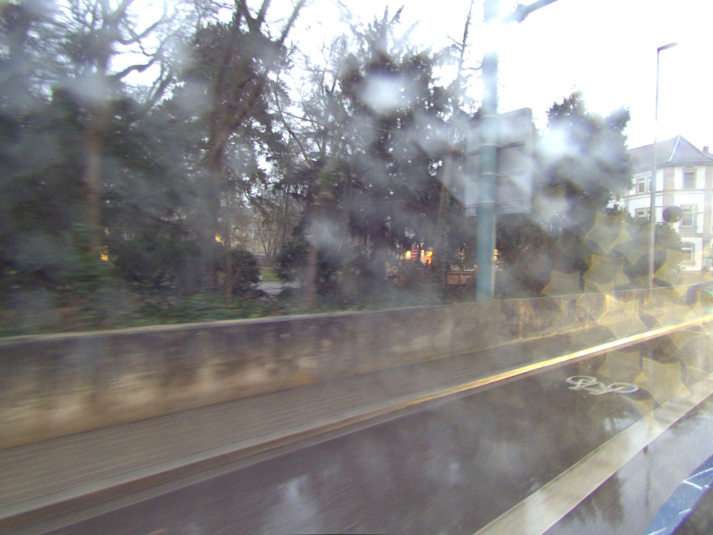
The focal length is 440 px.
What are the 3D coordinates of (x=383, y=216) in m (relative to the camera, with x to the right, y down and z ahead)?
(0.99, -1.78, 16.14)

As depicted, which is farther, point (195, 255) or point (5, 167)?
point (195, 255)

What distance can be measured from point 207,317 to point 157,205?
12.6 feet

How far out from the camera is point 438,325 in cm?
668

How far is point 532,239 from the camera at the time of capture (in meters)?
12.9

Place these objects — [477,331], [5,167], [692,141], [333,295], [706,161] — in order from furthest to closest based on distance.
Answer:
[692,141] → [706,161] → [333,295] → [477,331] → [5,167]

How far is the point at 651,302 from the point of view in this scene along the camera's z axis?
1357 cm

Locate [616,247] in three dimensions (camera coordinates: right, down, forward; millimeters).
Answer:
(9073, -675, 15760)

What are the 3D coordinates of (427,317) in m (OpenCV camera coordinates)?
(1.02, 0.70, 6.49)

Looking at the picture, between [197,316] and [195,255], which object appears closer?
[197,316]

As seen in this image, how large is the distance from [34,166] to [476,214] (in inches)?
297

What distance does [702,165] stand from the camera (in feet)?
155

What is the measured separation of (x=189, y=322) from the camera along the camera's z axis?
569 centimetres

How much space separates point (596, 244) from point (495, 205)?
8807 mm

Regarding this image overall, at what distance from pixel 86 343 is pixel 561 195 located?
13720 mm

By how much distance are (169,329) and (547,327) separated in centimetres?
710

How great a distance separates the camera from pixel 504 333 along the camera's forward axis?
7.97 metres

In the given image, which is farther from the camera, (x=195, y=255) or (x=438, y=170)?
(x=438, y=170)

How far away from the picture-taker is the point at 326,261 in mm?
13757

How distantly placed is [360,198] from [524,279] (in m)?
5.59

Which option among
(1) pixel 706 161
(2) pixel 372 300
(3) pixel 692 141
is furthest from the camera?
(3) pixel 692 141

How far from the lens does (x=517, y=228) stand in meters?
13.2

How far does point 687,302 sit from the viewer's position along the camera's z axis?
53.5 feet
